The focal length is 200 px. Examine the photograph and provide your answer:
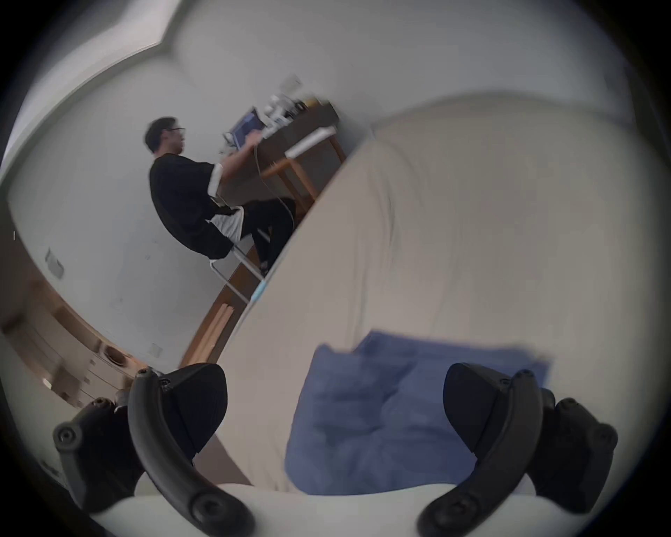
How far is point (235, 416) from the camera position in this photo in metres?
0.244

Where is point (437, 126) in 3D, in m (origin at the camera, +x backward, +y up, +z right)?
(-0.558, 0.542, 0.383)

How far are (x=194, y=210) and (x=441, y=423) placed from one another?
3.399ft

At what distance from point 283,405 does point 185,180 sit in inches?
36.06

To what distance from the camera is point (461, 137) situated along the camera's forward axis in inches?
17.10

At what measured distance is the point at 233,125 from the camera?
1283 mm

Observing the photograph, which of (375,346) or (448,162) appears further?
(448,162)

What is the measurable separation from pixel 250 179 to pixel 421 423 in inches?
51.84

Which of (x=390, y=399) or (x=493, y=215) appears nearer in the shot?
(x=390, y=399)

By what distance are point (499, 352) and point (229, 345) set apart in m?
0.459

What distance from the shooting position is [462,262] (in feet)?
0.781

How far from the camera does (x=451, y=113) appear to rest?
599 millimetres

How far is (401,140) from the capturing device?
60.1cm

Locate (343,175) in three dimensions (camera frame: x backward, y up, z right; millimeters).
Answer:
(-625, 319, 26)

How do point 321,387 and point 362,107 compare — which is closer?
point 321,387

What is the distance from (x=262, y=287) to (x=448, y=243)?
390mm

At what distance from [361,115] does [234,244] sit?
1.098 meters

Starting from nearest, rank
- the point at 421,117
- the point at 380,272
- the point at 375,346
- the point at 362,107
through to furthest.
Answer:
the point at 375,346
the point at 380,272
the point at 421,117
the point at 362,107

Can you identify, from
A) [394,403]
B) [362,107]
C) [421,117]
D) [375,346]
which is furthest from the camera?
[362,107]

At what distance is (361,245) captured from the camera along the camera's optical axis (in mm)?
359

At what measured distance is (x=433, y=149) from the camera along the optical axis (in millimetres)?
461

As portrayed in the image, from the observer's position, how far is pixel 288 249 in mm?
487

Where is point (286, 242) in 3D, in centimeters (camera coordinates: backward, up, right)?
(-118.5, 16.5, -30.3)
